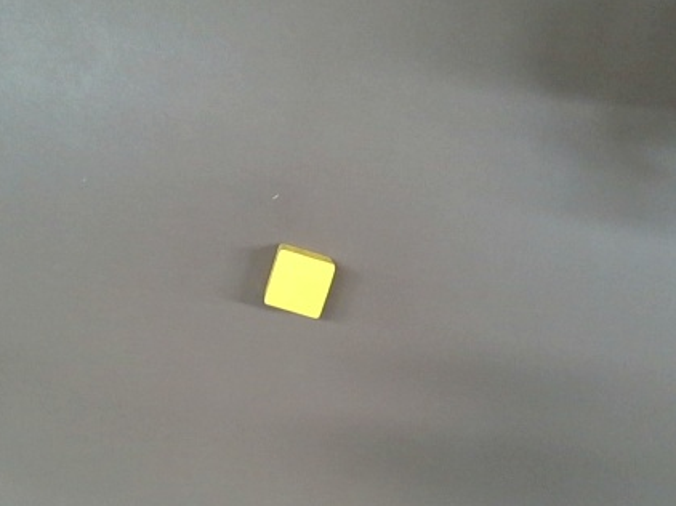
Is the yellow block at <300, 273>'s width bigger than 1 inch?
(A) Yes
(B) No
A
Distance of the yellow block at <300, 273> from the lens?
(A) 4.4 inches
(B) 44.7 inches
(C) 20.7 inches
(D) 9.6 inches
C
